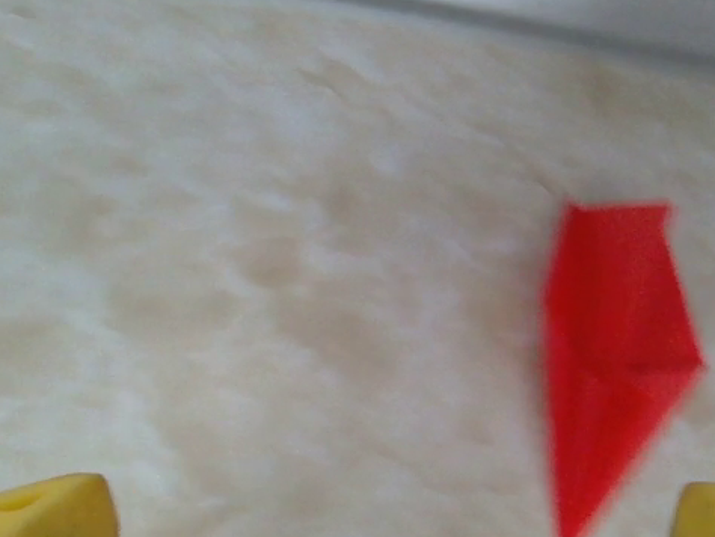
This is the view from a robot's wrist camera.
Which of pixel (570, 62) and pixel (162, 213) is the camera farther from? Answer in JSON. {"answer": "pixel (570, 62)"}
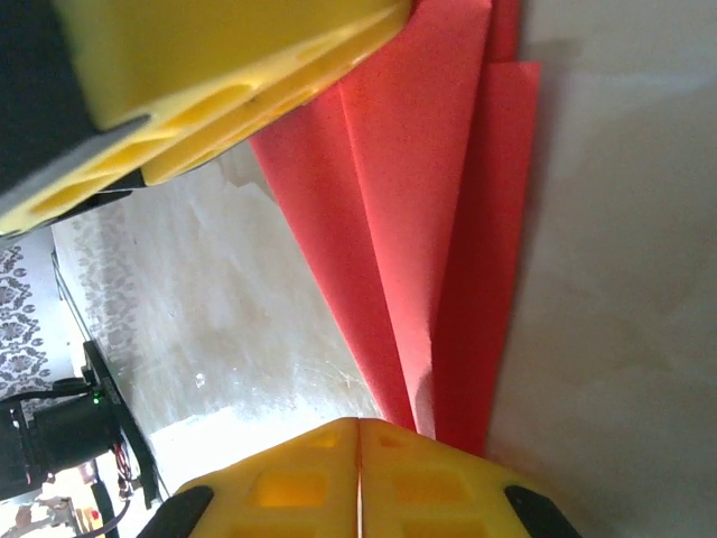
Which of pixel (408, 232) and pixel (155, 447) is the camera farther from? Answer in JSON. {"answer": "pixel (155, 447)"}
